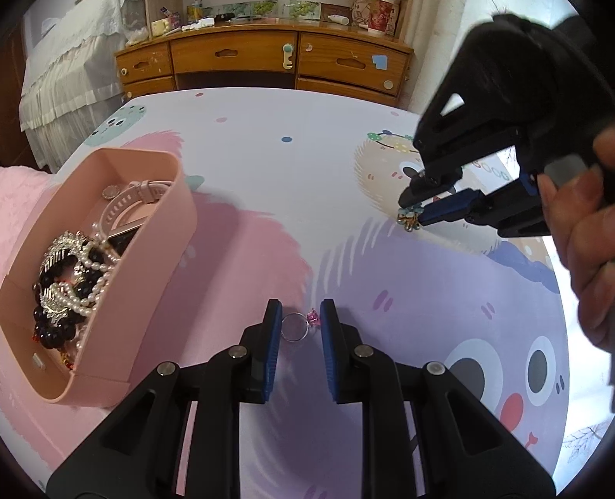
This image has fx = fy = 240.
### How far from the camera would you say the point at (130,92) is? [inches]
around 27.5 inches

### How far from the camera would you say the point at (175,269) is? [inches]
around 5.5 inches

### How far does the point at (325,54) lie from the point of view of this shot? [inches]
around 21.9 inches

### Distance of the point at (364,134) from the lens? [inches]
around 9.6 inches

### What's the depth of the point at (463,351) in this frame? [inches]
around 5.0 inches

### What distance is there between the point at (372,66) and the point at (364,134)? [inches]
around 21.9 inches

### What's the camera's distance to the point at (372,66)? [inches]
around 22.0 inches

